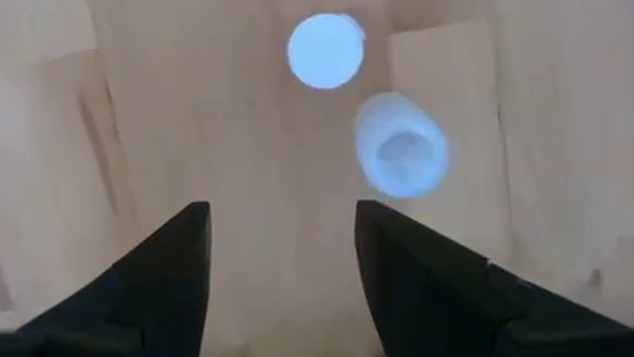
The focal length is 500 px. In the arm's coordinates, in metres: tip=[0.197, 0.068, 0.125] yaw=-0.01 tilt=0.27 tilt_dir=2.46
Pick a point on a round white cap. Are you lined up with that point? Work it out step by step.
Round white cap: pixel (326, 40)
Spot straight below the gripper: (326, 123)
Error right in the image ≈ 0.003 m
Error up in the image ≈ 0.039 m
Image right, in the arm's axes = (cos(yaw), sin(yaw)) = (cos(-0.01), sin(-0.01)) = (1.000, -0.010)
Image up, in the arm's axes = (-sin(yaw), cos(yaw)) = (0.010, 1.000)
Move = error right × image right + error up × image up = 0.003 × (1.000, -0.010) + 0.039 × (0.010, 1.000) = (0.003, 0.039) m
Goal = tip + move = (0.197, 0.068) + (0.003, 0.039) = (0.200, 0.107) m
Length of the move = √(0.003² + 0.039²) = 0.039 m
Lined up (within 0.02 m)? 0.039 ≥ 0.02, so no
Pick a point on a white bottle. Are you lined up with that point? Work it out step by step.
White bottle: pixel (401, 141)
Spot straight below the gripper: (326, 123)
Error right in the image ≈ 0.029 m
Error up in the image ≈ 0.004 m
Image right, in the arm's axes = (cos(yaw), sin(yaw)) = (cos(-0.01), sin(-0.01)) = (1.000, -0.010)
Image up, in the arm's axes = (-sin(yaw), cos(yaw)) = (0.010, 1.000)
Move = error right × image right + error up × image up = 0.029 × (1.000, -0.010) + 0.004 × (0.010, 1.000) = (0.029, 0.004) m
Goal = tip + move = (0.197, 0.068) + (0.029, 0.004) = (0.226, 0.072) m
Length of the move = √(0.029² + 0.004²) = 0.029 m
Lined up (within 0.02 m)? 0.029 ≥ 0.02, so no
